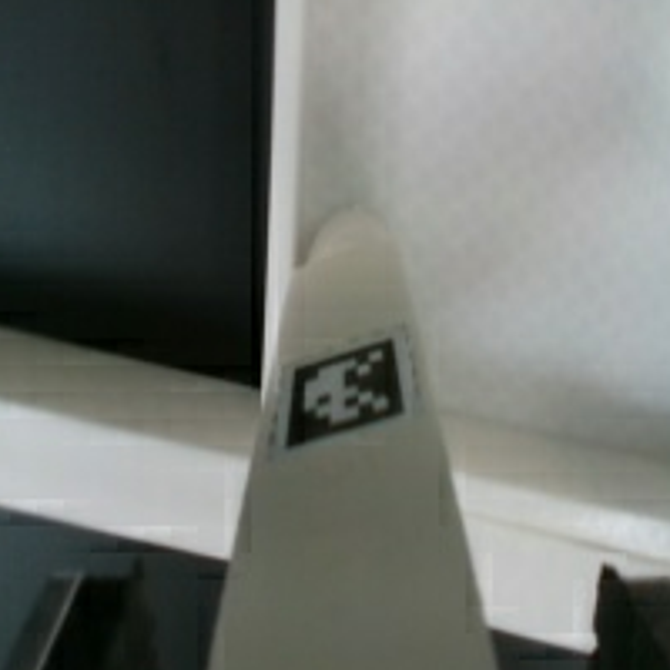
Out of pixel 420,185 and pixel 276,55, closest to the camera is pixel 276,55.
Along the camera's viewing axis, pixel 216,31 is 6.4 inches out.
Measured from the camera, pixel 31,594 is 8.1 inches away.
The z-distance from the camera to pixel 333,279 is 5.3 inches.
